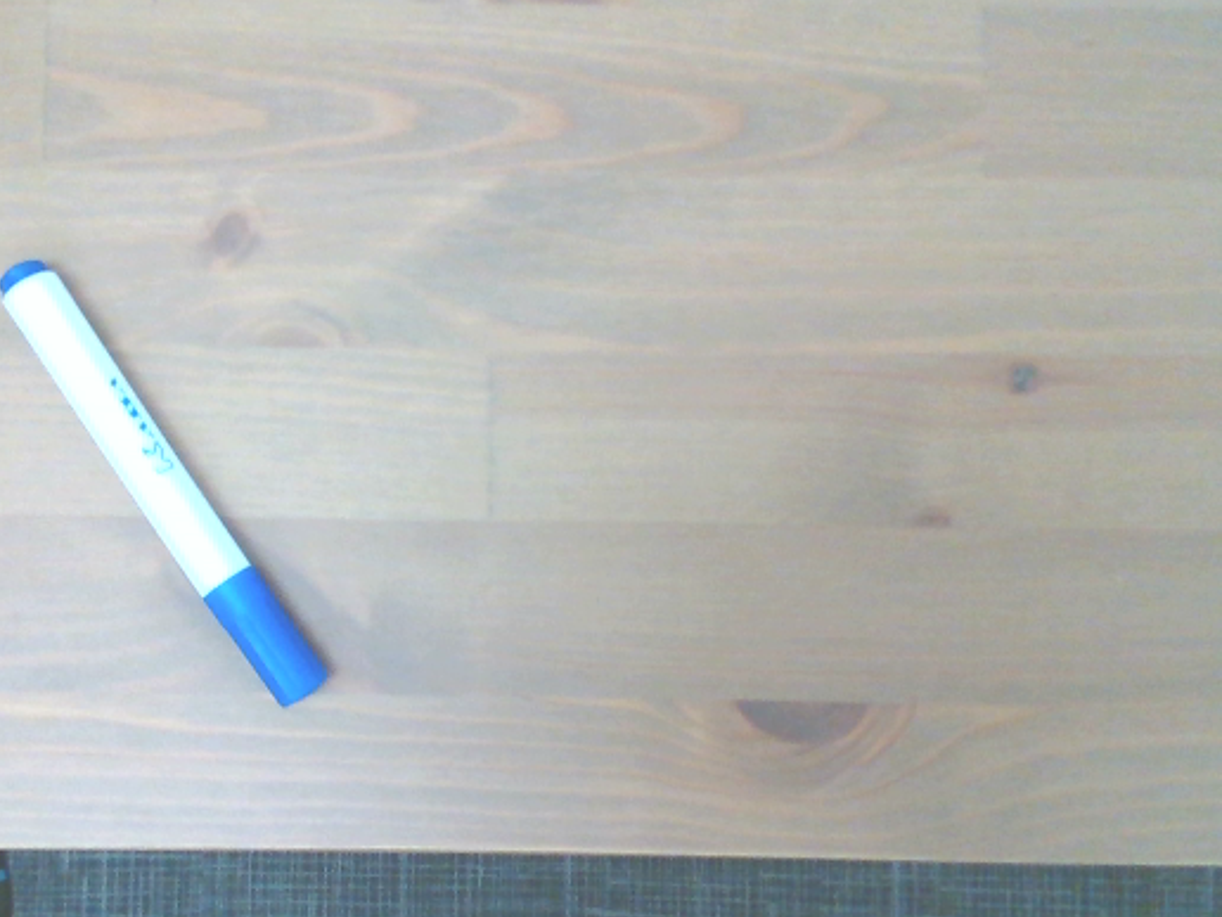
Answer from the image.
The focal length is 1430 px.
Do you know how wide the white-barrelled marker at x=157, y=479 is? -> Probably around 1.5cm.
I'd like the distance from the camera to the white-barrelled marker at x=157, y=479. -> Somewhere near 36.3cm.
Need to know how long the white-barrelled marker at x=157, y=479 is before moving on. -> Roughly 13.2cm at its longest.
